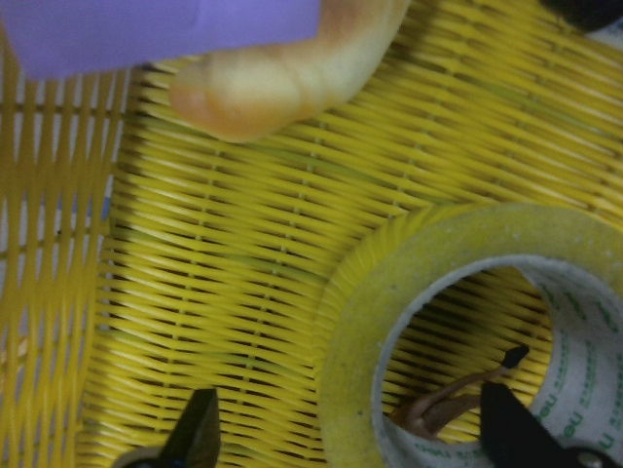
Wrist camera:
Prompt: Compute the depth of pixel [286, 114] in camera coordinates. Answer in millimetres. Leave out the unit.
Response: 130

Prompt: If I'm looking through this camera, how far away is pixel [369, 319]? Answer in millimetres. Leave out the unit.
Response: 119

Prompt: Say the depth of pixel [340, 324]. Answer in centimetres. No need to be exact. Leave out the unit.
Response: 12

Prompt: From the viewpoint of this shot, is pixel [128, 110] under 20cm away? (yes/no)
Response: yes

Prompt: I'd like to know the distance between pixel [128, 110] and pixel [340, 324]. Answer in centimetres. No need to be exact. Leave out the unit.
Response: 10

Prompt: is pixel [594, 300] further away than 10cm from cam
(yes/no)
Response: yes

